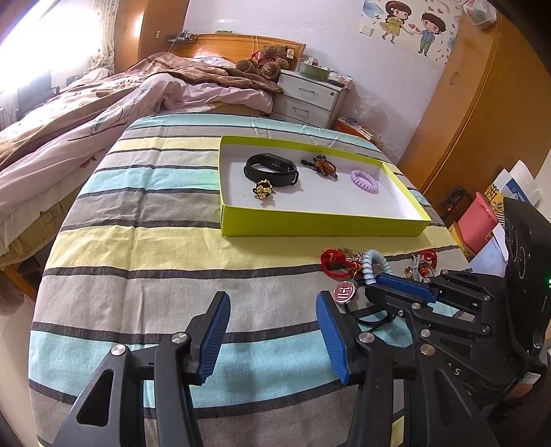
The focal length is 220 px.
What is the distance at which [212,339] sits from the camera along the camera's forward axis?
0.259 feet

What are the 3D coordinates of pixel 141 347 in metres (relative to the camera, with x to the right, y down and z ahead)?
(-0.088, 0.079, 0.103)

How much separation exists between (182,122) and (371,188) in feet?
1.18

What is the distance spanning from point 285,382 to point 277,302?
62 millimetres

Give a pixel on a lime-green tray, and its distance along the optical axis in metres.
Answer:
[326,228], 0.207 metres

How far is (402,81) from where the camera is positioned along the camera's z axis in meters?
1.17

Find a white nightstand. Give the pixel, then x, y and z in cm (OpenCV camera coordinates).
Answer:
(309, 99), at (20.7, -78.0, 117.3)

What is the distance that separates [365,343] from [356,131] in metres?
1.60

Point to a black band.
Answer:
(270, 164)

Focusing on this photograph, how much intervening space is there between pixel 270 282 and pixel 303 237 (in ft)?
0.21

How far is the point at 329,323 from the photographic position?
0.295 feet

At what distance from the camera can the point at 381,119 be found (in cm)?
141.8

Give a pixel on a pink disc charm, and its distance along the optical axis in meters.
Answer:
(345, 291), 0.165 meters

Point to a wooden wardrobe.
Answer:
(487, 118)

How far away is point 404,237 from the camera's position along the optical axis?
0.26 m

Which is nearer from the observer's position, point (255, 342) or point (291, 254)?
point (255, 342)

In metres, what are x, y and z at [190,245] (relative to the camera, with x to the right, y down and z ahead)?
(-0.072, 0.018, 0.171)

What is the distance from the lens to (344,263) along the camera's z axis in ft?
0.61

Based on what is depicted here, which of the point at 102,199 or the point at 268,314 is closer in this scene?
the point at 268,314

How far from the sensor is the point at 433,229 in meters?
0.30

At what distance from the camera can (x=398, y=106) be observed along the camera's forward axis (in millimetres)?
1295

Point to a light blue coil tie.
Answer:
(373,265)

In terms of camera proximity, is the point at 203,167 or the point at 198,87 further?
the point at 198,87
